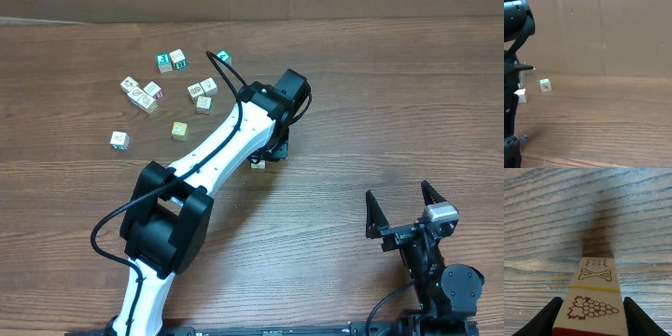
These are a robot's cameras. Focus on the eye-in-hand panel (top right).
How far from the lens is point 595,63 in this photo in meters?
0.66

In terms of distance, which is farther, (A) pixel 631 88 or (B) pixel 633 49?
(B) pixel 633 49

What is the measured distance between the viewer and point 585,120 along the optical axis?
0.43 m

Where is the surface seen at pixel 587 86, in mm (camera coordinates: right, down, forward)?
(1, 8, 593)

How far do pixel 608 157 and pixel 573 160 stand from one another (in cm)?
6.1

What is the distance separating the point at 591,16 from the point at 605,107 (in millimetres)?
306

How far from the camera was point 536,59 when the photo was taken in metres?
0.74

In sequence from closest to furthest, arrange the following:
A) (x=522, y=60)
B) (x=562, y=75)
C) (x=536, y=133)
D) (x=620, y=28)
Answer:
(x=536, y=133) → (x=620, y=28) → (x=562, y=75) → (x=522, y=60)

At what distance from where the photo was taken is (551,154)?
35.2cm

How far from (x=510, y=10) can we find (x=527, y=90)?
1.328 feet

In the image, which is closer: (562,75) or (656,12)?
(656,12)

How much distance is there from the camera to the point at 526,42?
2.354ft

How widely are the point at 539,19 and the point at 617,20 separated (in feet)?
0.92

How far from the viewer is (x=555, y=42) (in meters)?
0.67

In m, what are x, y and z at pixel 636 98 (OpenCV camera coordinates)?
(0.135, 0.041, 0.487)

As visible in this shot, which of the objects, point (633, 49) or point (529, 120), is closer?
point (529, 120)

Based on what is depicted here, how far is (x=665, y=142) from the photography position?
33.1 centimetres

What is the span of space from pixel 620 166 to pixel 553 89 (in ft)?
1.18

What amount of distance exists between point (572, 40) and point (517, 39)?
0.40 metres

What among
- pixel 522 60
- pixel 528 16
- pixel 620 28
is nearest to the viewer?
pixel 528 16

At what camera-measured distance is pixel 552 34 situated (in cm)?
66.5

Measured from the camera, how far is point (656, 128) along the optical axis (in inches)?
14.65

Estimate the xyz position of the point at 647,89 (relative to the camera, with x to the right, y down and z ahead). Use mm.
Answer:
(182, 16, 529)
